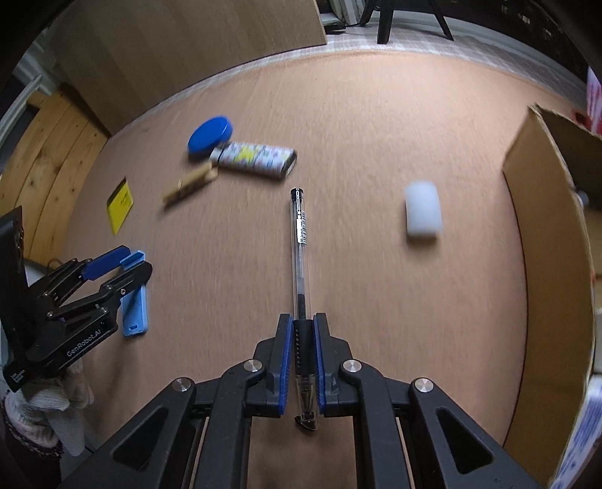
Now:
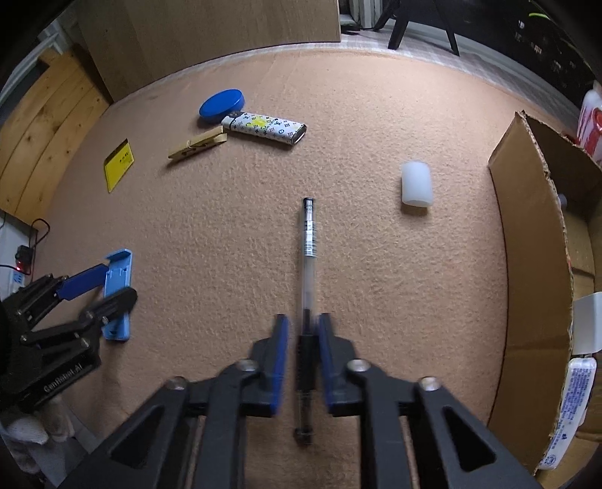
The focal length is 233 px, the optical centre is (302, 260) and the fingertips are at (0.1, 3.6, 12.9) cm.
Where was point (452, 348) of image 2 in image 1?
[464, 385]
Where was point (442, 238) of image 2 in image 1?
[454, 268]
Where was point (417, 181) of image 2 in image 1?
[423, 206]
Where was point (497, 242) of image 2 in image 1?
[515, 264]
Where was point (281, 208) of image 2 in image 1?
[278, 252]
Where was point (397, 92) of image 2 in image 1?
[393, 95]
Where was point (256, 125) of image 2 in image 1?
[244, 159]
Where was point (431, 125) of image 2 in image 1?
[434, 129]
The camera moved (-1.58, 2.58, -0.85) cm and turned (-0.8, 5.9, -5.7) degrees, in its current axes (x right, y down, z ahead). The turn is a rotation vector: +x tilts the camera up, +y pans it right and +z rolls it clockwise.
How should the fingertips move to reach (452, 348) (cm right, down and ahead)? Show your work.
In image 1: (464, 385)
Lens distortion: too large to triangulate
Depth by eye ≈ 11.0 cm
Right of the camera ≈ 8.9 cm
Down from the camera ≈ 5.2 cm
Offset = (right, down, depth) - fingertips = (8.9, 5.2, 11.0) - (0.1, 3.6, 12.9) = (8.8, 1.6, -1.9) cm
Between the fingers? no
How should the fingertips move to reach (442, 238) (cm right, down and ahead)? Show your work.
In image 1: (454, 268)
Lens distortion: too large to triangulate
Depth by eye ≈ 13.0 cm
Right of the camera ≈ 9.0 cm
Down from the camera ≈ -1.4 cm
Offset = (right, down, depth) - fingertips = (9.0, -1.4, 13.0) - (0.1, 3.6, 12.9) = (8.9, -5.0, 0.1) cm
Between the fingers? no
